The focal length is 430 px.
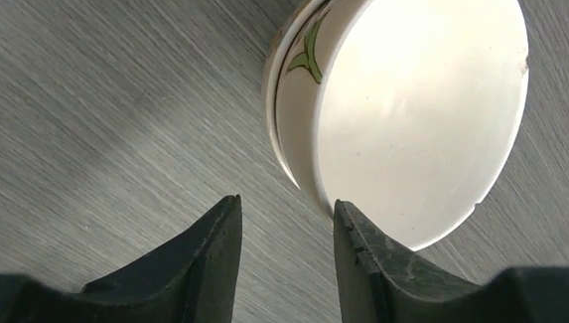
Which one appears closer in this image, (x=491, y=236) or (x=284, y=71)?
(x=284, y=71)

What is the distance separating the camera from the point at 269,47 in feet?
0.747

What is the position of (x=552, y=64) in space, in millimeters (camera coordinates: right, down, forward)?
(183, -66, 285)

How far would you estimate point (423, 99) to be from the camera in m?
0.197

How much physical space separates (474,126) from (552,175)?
0.621 feet

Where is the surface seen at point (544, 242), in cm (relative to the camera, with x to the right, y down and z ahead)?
(22.3, 6.9, 36.2)

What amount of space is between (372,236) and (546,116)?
267 mm

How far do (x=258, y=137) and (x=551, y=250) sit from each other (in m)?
0.291

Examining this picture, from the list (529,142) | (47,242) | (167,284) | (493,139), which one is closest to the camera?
(167,284)

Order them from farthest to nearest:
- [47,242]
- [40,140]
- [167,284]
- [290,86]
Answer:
[47,242]
[40,140]
[290,86]
[167,284]

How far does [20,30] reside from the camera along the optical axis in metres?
0.193

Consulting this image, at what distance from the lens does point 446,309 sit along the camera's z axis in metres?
0.046

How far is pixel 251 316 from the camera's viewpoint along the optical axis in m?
0.303

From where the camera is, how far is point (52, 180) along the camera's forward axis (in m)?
0.225

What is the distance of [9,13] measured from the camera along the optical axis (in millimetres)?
189

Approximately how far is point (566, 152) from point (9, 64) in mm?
368

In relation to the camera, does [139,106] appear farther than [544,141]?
No

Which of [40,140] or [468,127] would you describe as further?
[40,140]

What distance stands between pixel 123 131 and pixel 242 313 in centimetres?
15.2

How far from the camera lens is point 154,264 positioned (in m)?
0.085

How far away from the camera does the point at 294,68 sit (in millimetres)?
149

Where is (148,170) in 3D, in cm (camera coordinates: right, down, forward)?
(-7.5, 0.5, 23.7)

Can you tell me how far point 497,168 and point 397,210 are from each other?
0.160ft
